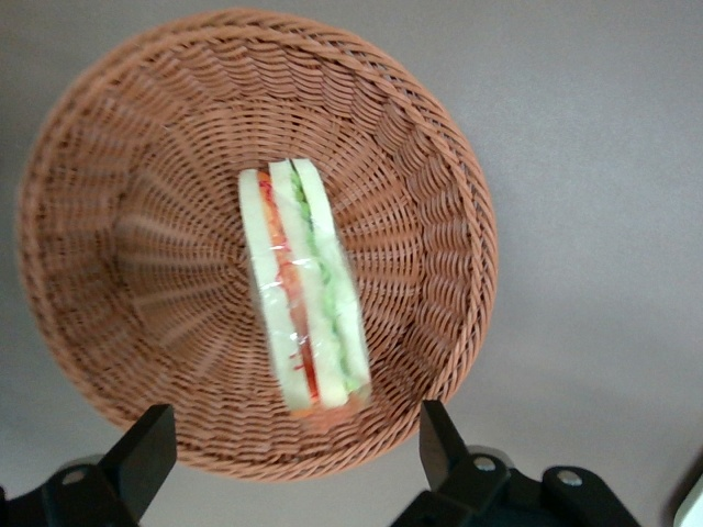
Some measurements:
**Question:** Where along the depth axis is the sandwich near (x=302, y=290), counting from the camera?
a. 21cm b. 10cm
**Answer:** a

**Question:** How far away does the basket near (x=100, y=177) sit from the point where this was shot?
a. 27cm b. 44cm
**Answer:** a

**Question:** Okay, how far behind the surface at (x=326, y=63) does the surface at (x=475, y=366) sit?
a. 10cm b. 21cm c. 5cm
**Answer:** a

